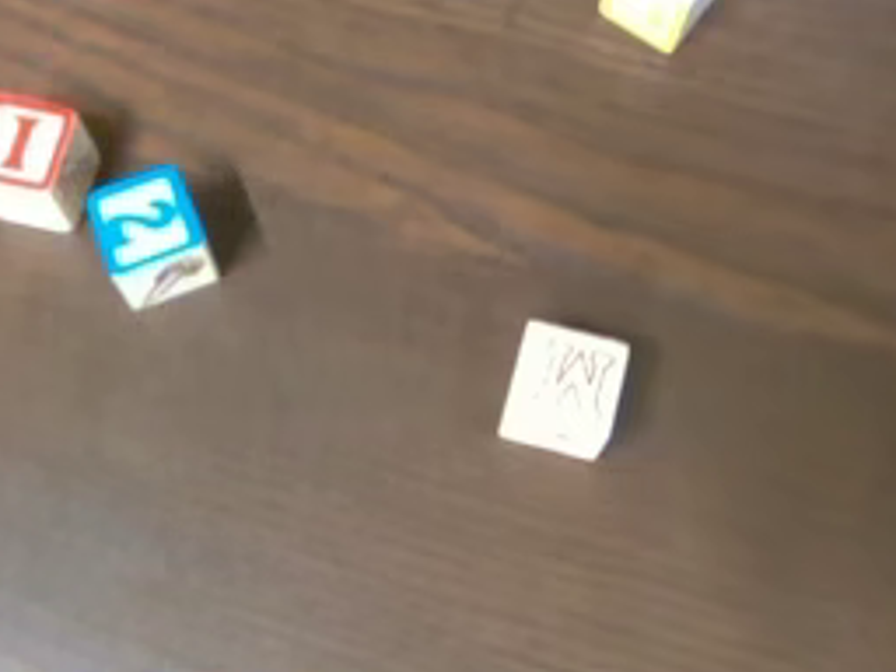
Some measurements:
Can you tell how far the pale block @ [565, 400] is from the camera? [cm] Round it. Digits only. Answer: 32
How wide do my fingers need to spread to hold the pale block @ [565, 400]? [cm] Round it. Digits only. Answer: 3
